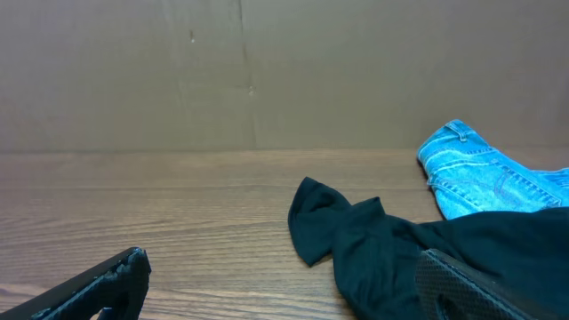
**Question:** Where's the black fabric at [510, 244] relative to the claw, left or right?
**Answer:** right

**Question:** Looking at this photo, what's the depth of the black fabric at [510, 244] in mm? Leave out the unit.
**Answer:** 294

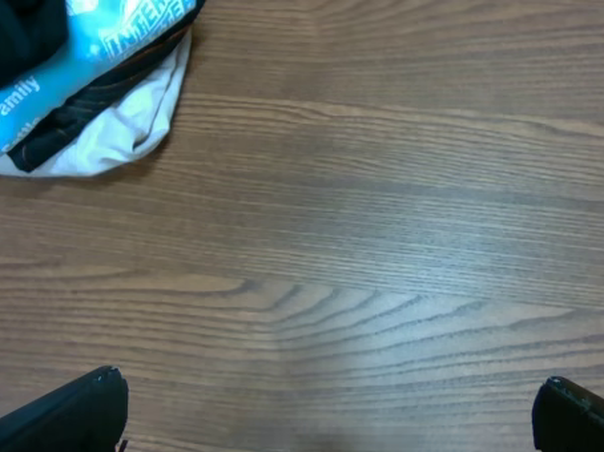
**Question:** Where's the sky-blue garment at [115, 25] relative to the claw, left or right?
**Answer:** left

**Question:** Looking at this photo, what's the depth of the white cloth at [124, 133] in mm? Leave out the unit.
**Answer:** 322

